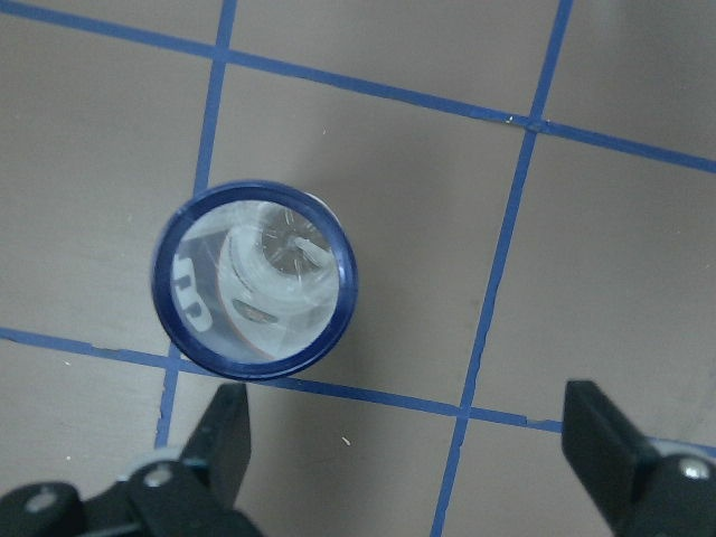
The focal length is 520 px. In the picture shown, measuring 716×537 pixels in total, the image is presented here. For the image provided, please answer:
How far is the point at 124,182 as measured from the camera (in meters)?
0.393

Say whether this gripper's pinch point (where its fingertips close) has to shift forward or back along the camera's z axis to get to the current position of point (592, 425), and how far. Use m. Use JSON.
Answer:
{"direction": "back", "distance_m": 0.035}

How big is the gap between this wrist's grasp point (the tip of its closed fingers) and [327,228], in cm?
10.6

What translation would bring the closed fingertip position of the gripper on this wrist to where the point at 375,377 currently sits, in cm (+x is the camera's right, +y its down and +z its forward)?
(-0.5, 5.2, 26.7)

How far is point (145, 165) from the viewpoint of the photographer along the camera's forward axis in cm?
39.2

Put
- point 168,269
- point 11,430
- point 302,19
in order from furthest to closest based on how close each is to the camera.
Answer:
point 11,430 > point 302,19 > point 168,269

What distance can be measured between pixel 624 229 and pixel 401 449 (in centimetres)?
25.7

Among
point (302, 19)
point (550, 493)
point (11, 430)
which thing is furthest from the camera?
point (550, 493)

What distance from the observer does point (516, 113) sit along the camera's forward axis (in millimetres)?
407

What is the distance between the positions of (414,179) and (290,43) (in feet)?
0.450

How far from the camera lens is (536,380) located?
436 millimetres

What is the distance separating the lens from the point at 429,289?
0.420 meters

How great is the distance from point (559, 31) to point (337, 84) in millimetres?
176

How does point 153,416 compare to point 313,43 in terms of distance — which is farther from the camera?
point 153,416

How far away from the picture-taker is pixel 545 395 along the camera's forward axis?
439 millimetres

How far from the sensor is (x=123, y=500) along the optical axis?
9.5 centimetres

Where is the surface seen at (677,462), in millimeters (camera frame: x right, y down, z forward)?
(61, 38, 102)

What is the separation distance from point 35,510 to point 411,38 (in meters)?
0.383

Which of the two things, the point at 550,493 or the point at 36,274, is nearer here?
the point at 36,274

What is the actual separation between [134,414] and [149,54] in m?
0.277

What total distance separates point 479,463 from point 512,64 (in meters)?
0.325

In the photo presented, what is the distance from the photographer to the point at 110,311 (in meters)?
0.405

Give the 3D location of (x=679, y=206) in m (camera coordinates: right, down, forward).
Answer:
(0.255, -0.049, 0.426)

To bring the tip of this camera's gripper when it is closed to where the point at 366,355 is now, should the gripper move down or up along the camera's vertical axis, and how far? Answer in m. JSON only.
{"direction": "down", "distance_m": 0.033}

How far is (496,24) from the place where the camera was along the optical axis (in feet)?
1.302

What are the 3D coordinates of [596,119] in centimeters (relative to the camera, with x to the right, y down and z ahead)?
(18.1, -11.6, 41.2)

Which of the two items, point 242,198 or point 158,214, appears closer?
point 242,198
